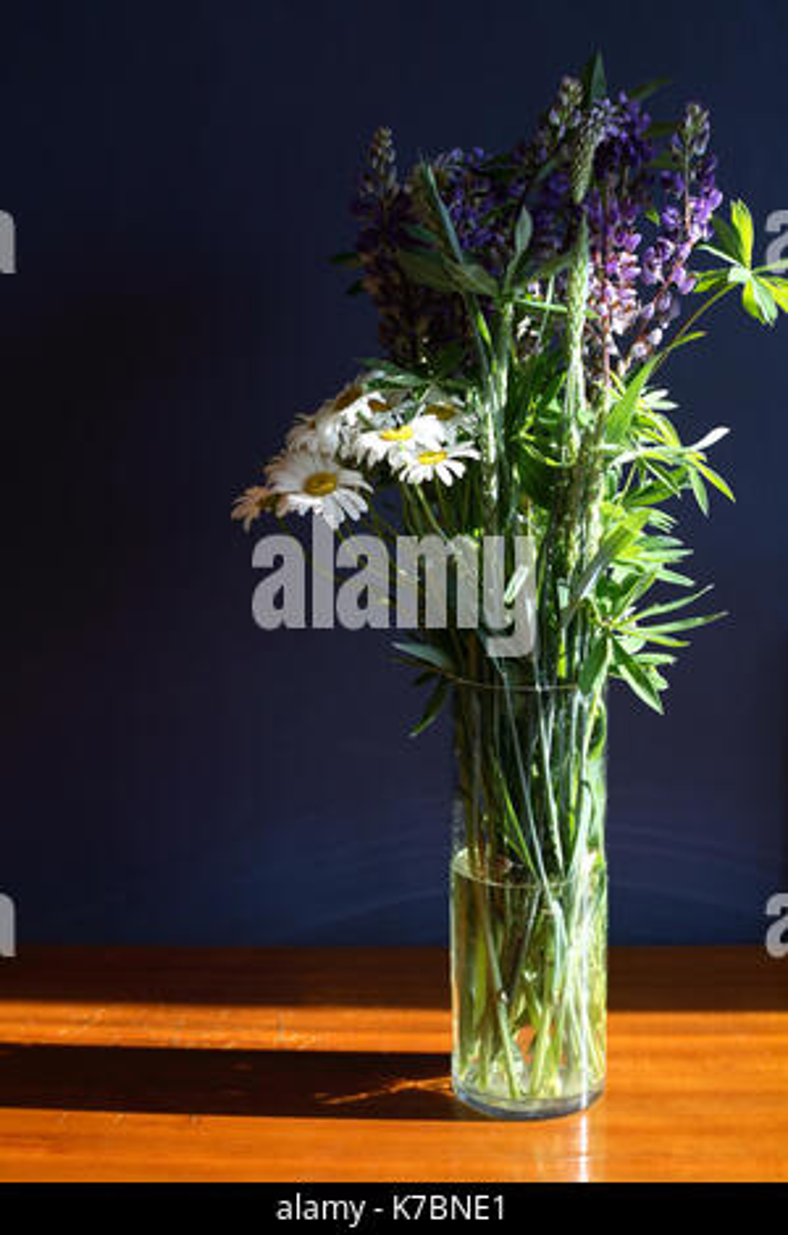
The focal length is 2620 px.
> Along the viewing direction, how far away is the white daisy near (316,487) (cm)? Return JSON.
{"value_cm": 145.3}
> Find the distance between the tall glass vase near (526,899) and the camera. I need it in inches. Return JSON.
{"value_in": 58.5}
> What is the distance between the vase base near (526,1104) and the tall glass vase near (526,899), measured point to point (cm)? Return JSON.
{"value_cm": 12.3}
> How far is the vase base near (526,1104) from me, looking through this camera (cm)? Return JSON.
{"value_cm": 150.8}
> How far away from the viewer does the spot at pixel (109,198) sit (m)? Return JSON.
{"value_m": 1.695}
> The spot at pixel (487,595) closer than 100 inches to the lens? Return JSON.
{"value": true}
